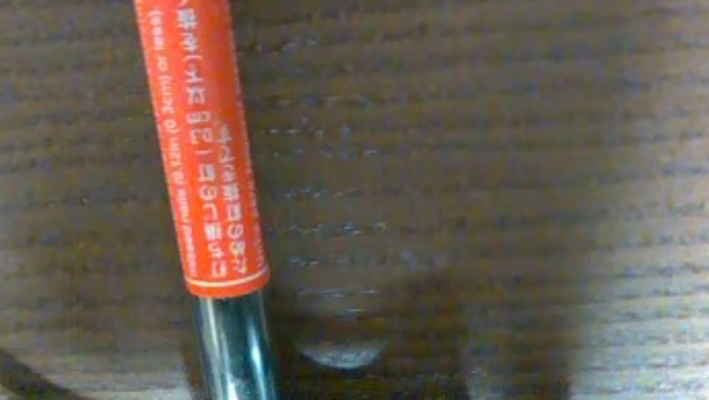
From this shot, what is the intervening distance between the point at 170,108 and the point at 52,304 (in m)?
0.038

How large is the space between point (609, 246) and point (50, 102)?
0.076 metres

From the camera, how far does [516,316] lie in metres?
0.096

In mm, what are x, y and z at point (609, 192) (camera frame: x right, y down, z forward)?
(33, -1, 93)

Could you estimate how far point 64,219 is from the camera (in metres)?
0.086

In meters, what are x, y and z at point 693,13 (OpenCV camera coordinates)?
(0.040, -0.022, 0.087)

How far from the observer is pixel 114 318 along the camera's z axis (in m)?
0.090

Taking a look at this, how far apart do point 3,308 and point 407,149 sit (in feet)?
0.197

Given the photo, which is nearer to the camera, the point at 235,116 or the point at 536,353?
the point at 235,116

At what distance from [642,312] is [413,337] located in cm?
3.1

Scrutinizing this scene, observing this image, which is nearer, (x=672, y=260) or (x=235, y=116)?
(x=235, y=116)

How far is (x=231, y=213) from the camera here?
73mm

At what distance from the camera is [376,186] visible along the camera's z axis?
89 millimetres

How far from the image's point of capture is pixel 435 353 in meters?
0.096

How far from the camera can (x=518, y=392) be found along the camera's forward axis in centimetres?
9.9

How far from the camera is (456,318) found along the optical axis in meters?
0.095

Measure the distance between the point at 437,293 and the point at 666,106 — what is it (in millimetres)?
37

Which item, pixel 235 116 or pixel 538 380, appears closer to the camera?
pixel 235 116

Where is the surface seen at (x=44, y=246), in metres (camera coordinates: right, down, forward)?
(-0.042, 0.006, 0.086)

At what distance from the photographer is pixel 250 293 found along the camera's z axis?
77 millimetres
